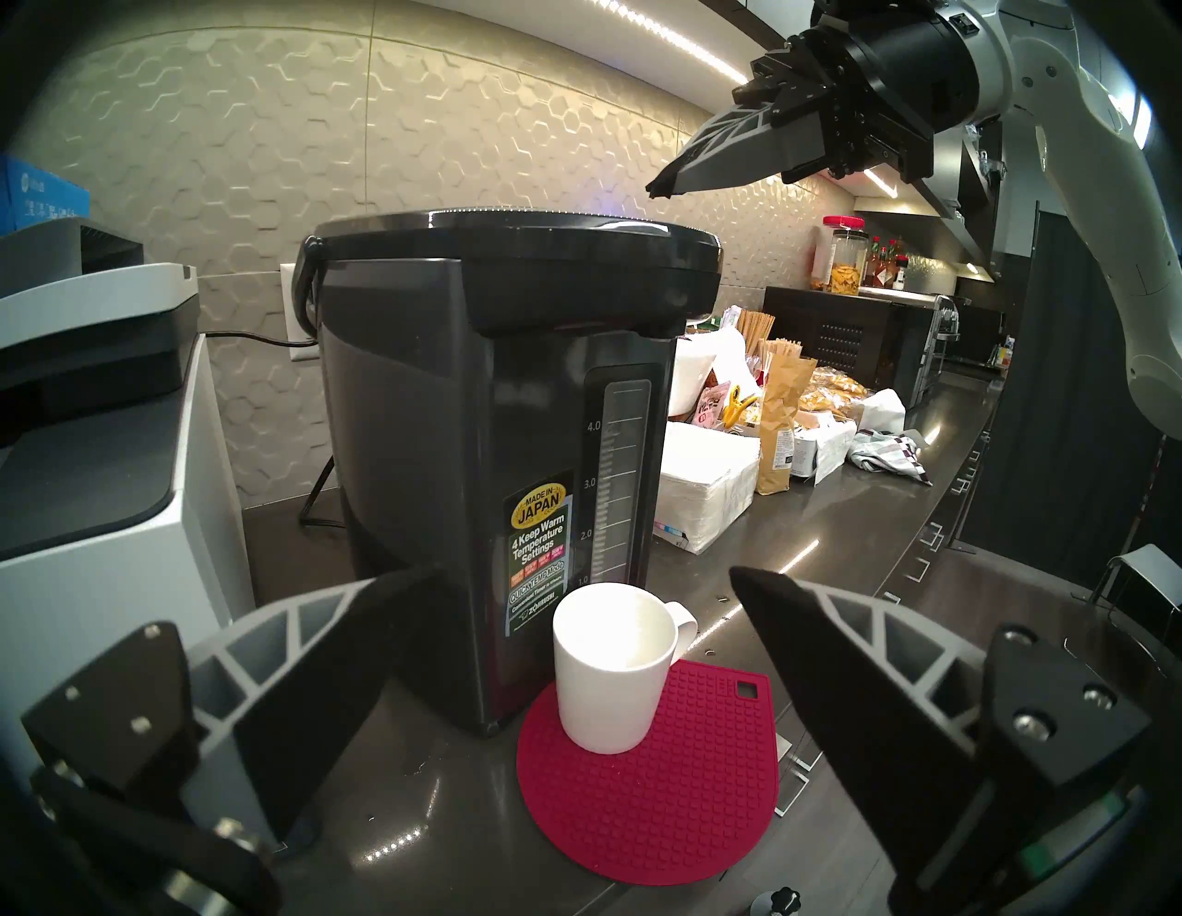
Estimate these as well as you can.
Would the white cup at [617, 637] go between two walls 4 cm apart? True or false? false
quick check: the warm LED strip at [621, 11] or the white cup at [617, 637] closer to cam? white cup
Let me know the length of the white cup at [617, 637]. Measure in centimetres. 11.1
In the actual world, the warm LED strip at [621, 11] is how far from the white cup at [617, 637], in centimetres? 73.4
